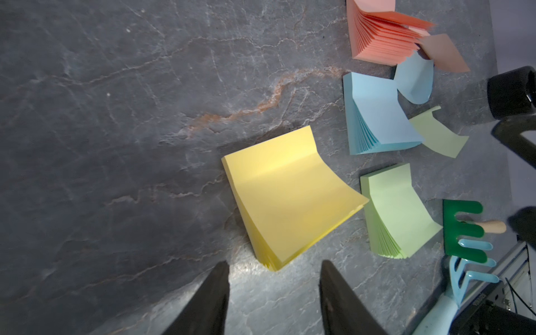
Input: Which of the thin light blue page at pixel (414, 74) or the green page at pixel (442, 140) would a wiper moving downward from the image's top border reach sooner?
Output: the thin light blue page
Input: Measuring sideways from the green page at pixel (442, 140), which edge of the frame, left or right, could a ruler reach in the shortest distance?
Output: right
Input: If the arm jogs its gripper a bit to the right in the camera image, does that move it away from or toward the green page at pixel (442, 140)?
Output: toward
